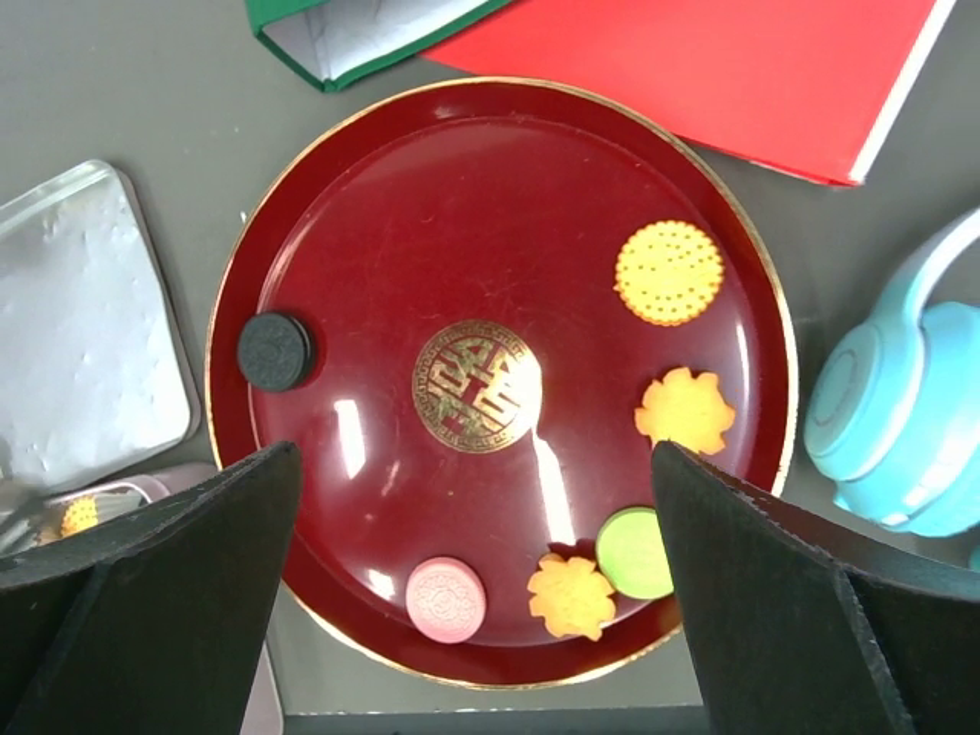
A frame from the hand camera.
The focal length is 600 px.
Which of the two, the orange cookie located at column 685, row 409 or the glossy red plate located at column 440, row 238, is farther from the gripper's fingertips right now?
the glossy red plate

The black round doesn't move. Which direction in the frame, up or down, does the red folder have to travel to reach it?
down

In this image, would the orange cookie be right or left of the black round?
right

Taking the red folder as reference, does the glossy red plate located at column 440, row 238 lie to the right or left of it in the picture?
left

